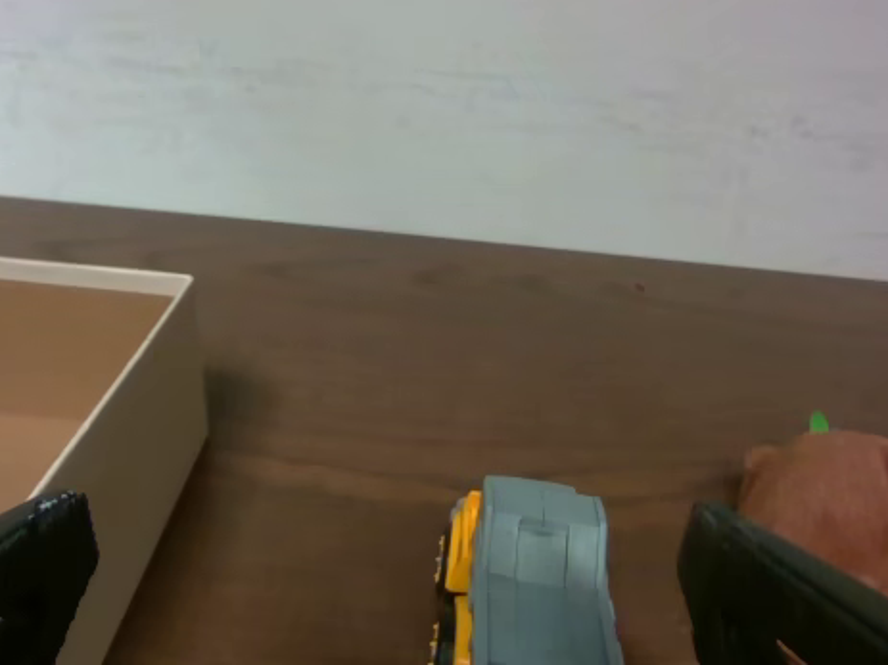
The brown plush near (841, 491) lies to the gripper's right.
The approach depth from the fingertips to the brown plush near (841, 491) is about 11 cm.
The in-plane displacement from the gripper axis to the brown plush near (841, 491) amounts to 17 cm right and 9 cm down.
